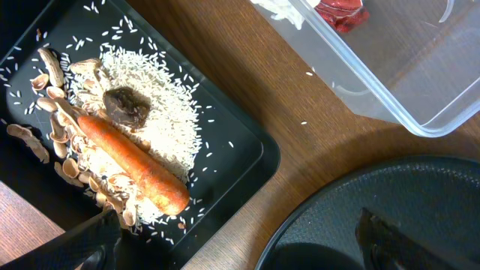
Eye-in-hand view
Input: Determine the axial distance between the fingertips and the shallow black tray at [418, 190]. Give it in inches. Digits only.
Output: 5.5
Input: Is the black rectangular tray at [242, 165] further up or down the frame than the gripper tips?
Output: up
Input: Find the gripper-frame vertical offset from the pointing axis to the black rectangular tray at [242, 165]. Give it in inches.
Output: 2.6 down
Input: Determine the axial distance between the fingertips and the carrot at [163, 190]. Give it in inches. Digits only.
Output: 4.2
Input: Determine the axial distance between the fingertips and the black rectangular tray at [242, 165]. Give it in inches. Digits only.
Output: 5.6
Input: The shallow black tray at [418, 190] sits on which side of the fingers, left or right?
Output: right
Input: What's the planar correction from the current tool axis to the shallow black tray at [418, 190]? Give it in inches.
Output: 7.6 to the right and 3.8 down
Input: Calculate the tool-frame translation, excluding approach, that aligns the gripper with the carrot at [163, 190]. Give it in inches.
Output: 2.8 to the left and 2.8 down
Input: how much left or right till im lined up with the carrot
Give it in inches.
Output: 2.8 to the left
